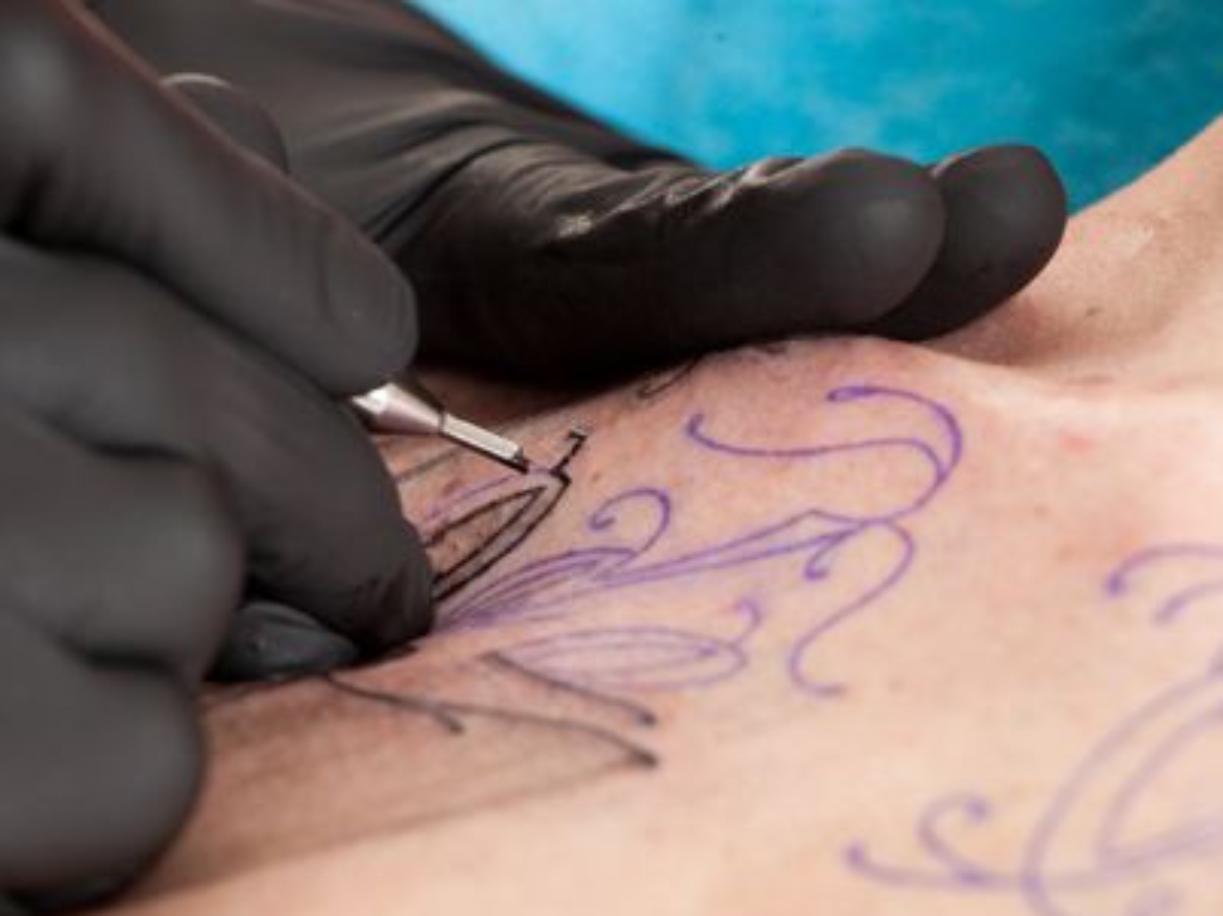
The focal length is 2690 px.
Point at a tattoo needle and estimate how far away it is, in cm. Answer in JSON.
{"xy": [433, 421], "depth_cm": 28.8}
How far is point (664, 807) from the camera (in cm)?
23.5
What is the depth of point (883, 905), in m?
0.224
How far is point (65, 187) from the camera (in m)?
0.242
